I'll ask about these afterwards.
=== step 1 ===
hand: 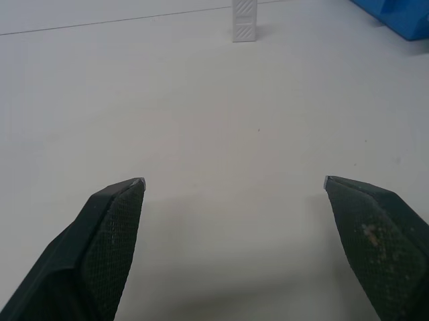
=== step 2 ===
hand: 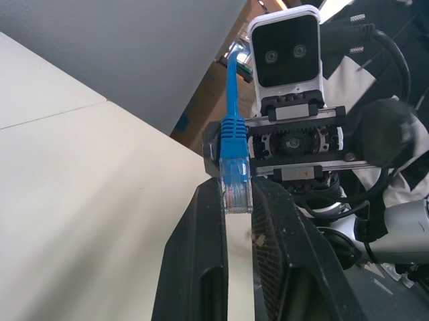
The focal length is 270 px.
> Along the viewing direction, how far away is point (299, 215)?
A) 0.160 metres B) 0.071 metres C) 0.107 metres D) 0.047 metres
B
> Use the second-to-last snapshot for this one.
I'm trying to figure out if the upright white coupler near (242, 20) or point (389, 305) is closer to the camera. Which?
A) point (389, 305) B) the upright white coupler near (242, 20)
A
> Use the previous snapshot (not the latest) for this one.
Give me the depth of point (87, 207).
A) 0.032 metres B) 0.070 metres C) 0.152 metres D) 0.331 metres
B
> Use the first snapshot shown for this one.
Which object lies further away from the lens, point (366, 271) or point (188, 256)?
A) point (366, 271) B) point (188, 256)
B
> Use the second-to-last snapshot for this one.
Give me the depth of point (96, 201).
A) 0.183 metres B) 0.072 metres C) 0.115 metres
B
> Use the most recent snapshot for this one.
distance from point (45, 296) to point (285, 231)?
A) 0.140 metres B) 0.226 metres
B
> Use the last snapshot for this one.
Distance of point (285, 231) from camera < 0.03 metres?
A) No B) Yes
A
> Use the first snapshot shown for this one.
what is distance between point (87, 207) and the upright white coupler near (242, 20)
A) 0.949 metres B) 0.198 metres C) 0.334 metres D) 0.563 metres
B
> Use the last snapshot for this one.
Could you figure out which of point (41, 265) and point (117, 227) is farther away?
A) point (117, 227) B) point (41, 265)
A
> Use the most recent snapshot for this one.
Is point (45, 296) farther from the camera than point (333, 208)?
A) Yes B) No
B
